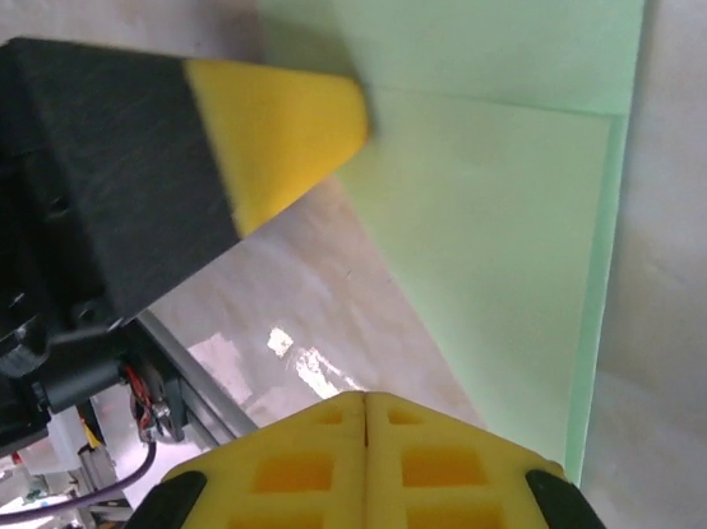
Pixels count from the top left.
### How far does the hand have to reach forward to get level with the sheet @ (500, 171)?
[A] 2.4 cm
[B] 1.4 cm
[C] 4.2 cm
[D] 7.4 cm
[A]

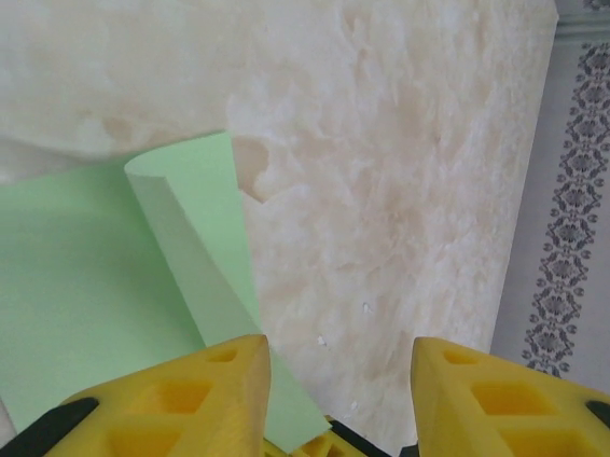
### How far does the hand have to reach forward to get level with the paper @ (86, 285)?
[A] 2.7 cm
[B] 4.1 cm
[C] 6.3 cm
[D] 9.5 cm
[B]

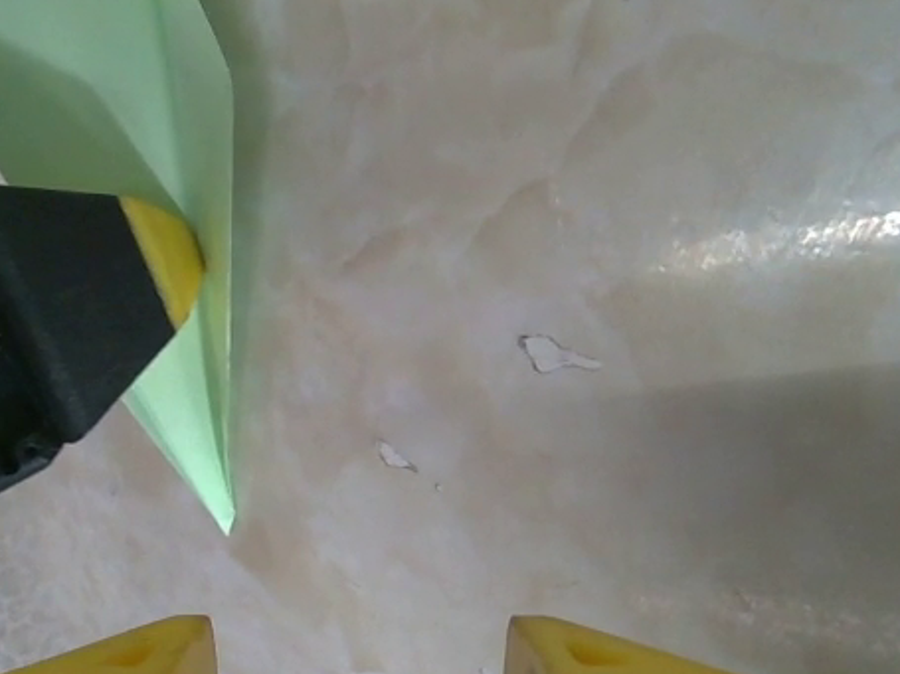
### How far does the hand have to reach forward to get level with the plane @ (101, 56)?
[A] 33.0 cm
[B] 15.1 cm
[B]

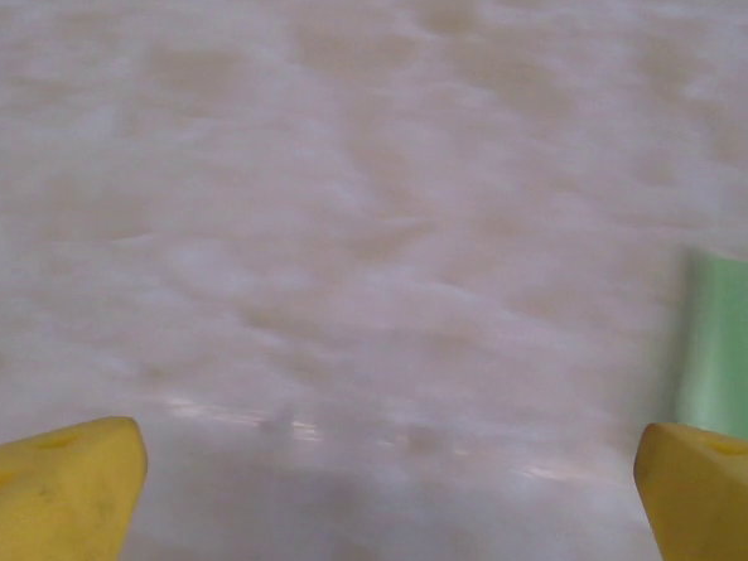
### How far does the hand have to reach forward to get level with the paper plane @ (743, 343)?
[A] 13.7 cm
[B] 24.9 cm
[A]

